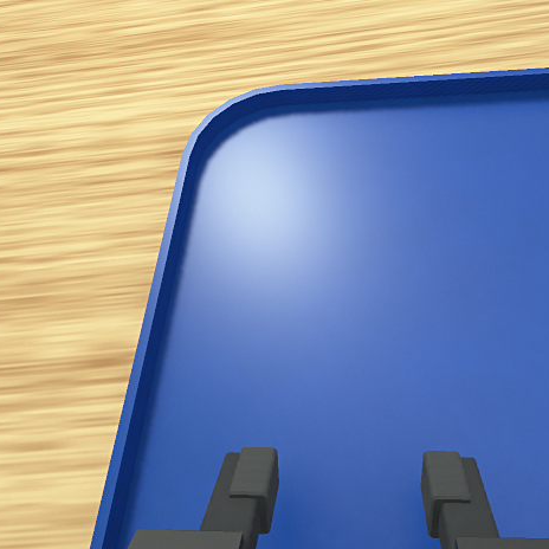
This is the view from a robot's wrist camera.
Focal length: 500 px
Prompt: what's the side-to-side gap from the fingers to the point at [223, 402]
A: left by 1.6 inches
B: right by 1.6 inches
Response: A: left by 1.6 inches

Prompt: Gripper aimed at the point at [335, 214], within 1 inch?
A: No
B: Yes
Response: A: No

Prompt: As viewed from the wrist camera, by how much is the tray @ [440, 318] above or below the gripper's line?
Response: Up by 0.6 inches

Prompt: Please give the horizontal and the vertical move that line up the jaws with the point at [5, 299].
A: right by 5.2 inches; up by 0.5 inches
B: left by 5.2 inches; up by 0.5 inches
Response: B: left by 5.2 inches; up by 0.5 inches

